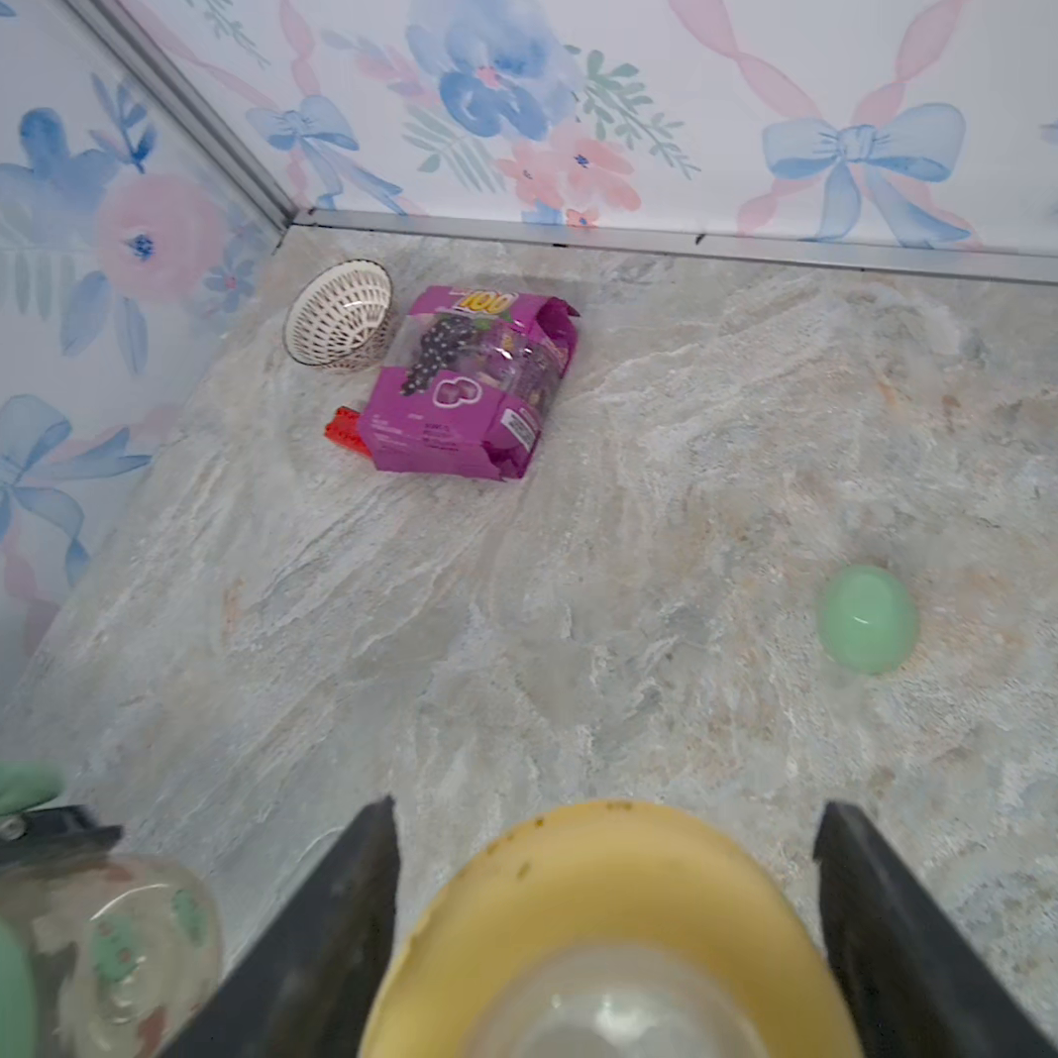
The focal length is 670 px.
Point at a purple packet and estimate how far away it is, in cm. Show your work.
Position in the image: (481, 346)
Endpoints: (431, 471), (504, 291)
Span in pixels = sqrt((504 - 431)^2 + (471 - 291)^2) = 194 px
Actual span ≈ 15.2 cm
Depth = focal length * actual span / span in pixels = 670 * 15.2 / 194 = 52.5 cm
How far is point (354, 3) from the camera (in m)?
0.559
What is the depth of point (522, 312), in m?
0.544
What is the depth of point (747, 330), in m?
0.556
